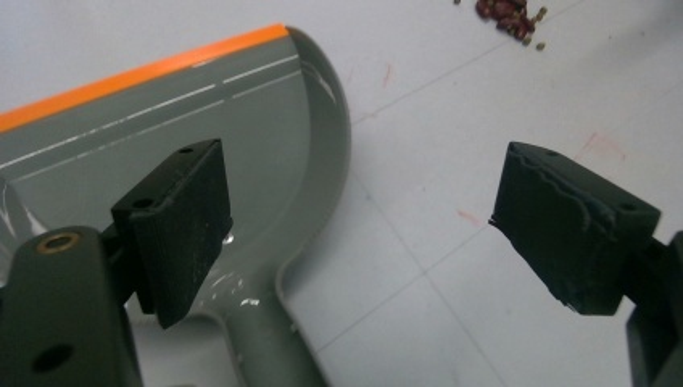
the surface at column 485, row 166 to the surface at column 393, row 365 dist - 0.123 metres
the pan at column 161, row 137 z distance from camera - 0.191 metres
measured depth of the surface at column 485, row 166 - 0.208 metres
